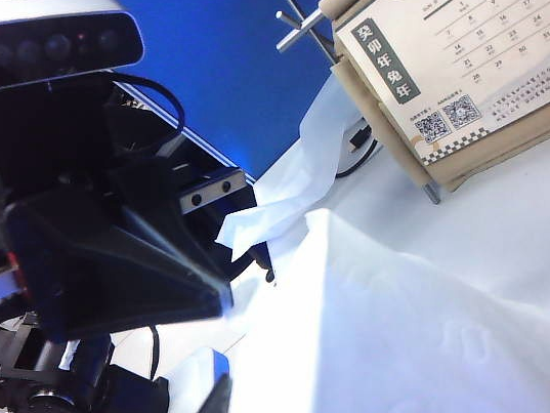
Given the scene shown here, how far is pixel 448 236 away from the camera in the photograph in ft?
1.06

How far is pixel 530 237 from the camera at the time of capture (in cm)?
27.7

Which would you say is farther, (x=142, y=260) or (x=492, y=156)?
(x=492, y=156)

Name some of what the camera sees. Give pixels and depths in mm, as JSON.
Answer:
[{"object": "calendar", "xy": [478, 68], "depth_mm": 286}]

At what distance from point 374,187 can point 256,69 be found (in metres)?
0.20

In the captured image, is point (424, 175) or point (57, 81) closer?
point (57, 81)

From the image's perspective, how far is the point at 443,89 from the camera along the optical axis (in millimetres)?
301

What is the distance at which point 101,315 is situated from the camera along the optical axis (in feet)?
0.59

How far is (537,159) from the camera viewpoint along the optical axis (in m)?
0.30

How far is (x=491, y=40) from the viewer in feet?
0.90

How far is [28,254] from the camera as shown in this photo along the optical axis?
0.17 m

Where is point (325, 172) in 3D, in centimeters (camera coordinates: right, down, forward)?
(4.9, -3.3, 45.6)

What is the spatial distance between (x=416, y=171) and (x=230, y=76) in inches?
10.40

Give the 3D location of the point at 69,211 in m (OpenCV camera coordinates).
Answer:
(-0.076, 0.002, 0.174)

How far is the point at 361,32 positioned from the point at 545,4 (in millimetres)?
106

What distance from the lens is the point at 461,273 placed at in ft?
0.98

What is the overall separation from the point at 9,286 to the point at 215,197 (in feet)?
0.35

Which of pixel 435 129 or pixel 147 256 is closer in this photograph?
pixel 147 256
